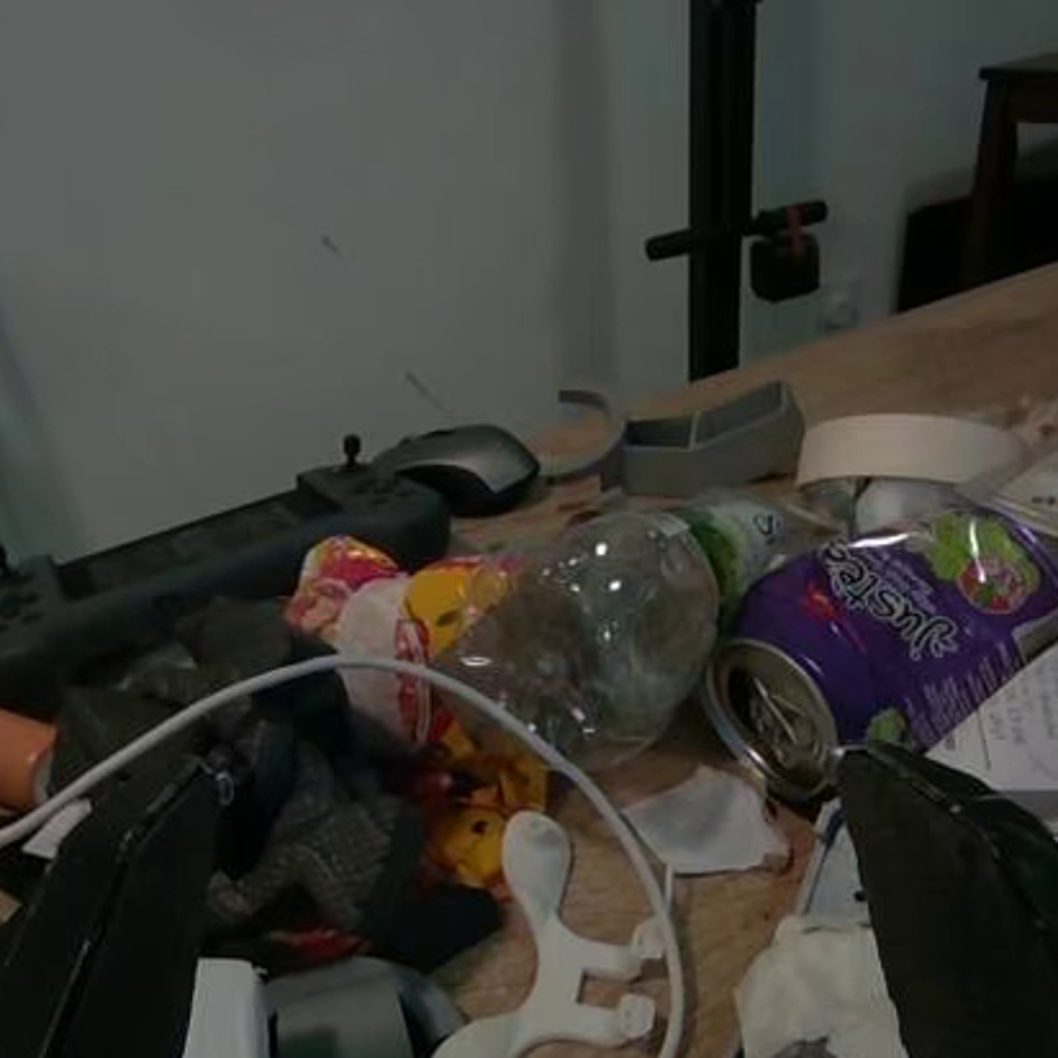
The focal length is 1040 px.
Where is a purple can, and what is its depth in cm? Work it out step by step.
Position in the image: (882, 635)
Opposite edges: (715, 726), (1048, 559)
Span in the image = √((1048 - 715)² + (726 - 559)²) = 373 px
Real span ≈ 10.4 cm
Distance from the camera = focal length × real span / span in the image = 1040 × 10.4 / 373 = 29.0 cm
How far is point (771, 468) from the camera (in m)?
0.444
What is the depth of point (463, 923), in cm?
27.2
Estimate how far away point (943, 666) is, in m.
0.282
